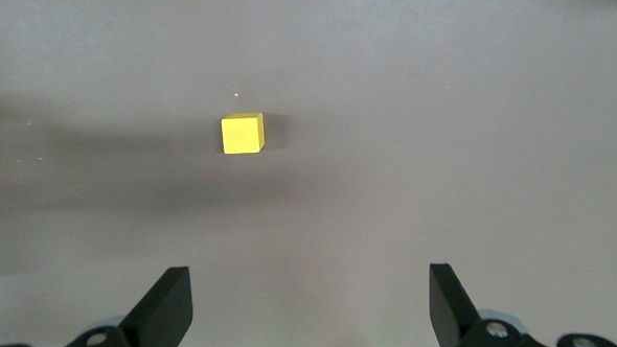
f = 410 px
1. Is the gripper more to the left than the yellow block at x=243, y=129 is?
Nope.
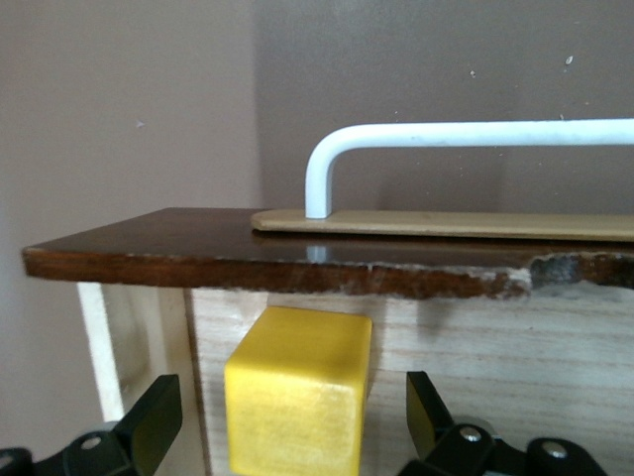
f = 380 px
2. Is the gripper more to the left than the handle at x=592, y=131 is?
Yep.
